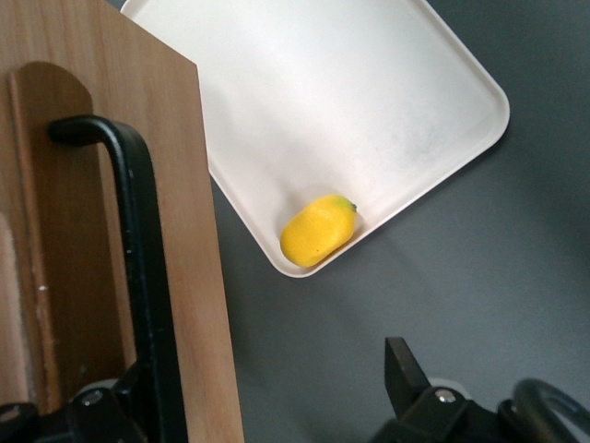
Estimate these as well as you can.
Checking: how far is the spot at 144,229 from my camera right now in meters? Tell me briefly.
It's about 0.121 m away.
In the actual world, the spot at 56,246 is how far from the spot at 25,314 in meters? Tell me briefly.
0.024 m or so.
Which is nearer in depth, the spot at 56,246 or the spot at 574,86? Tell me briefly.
The spot at 56,246, it seems.
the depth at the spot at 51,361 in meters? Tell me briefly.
Roughly 0.119 m.
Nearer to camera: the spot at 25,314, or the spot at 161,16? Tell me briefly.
The spot at 25,314 is nearer the lens.
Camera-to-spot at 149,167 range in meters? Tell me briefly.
About 0.134 m.
